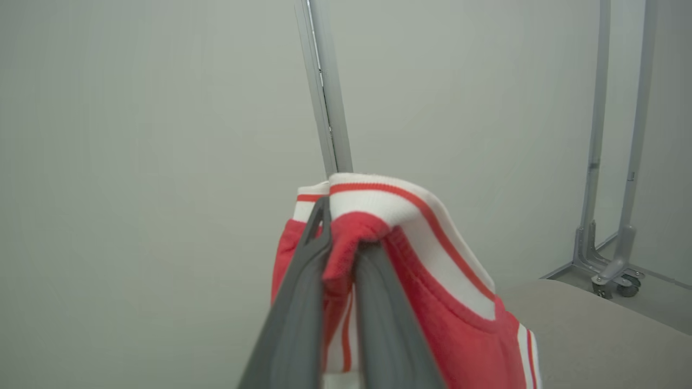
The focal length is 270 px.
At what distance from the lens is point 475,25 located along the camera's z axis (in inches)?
24.52

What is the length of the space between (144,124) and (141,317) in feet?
1.20

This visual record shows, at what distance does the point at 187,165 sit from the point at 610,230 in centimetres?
152.9

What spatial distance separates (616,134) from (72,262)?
1.55m

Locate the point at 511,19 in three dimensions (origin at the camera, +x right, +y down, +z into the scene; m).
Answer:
(0.426, -0.428, 0.657)

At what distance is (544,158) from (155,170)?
3.379 feet

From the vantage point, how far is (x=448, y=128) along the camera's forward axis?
0.66m

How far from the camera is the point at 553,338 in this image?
1.657ft

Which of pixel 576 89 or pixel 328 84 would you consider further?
pixel 576 89

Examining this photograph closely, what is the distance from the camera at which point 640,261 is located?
92.6cm

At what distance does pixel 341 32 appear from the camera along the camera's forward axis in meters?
0.52

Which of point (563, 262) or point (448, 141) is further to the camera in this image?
point (563, 262)

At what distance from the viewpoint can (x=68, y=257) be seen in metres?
0.43

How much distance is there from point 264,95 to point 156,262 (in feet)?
1.22

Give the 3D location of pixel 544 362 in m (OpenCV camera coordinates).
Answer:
(0.362, 0.317, 0.461)

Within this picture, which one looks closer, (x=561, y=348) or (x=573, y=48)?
(x=561, y=348)

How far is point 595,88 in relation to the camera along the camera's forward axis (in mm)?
833

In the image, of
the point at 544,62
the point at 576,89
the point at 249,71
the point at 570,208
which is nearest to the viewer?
the point at 249,71

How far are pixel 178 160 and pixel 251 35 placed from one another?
256mm

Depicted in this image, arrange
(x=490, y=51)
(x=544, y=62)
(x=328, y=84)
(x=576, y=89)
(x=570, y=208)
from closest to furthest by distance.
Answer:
(x=328, y=84), (x=490, y=51), (x=544, y=62), (x=576, y=89), (x=570, y=208)

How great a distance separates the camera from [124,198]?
1.465ft

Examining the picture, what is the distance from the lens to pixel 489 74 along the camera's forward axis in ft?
2.20

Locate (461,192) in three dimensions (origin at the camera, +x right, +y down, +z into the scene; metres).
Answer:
(0.320, 0.013, 0.723)
